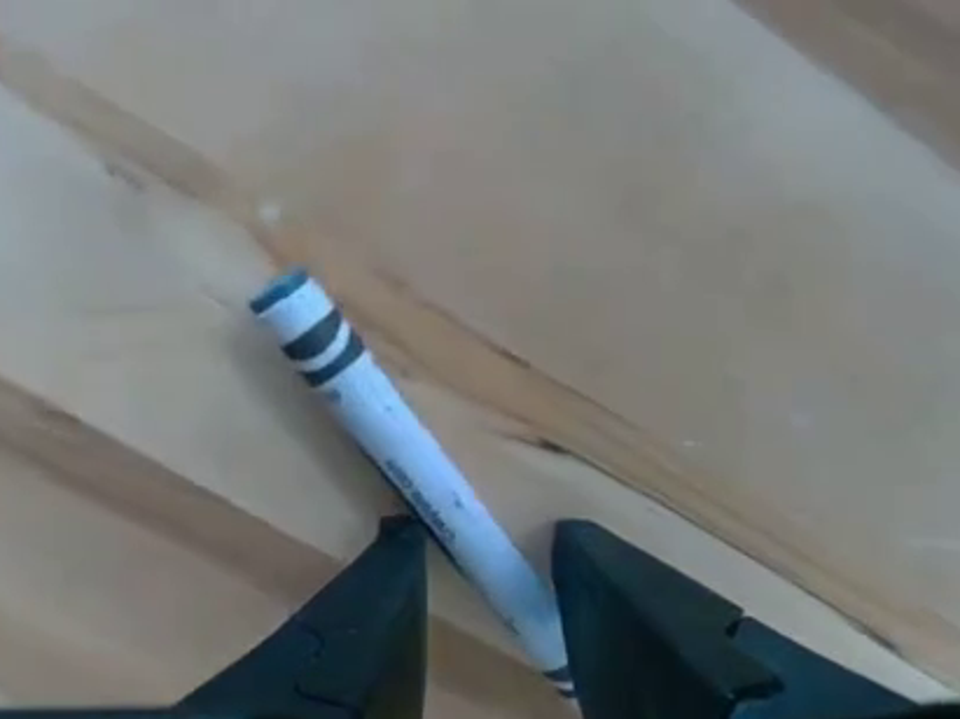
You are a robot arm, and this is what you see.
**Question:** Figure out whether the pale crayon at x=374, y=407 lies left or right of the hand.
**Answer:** In this image, the pale crayon sits on the gripper's left.

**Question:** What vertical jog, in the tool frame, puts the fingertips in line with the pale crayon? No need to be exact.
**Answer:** Aligning the fingers with the pale crayon, as seen in the wrist camera, takes a vertical move of 2 cm up.

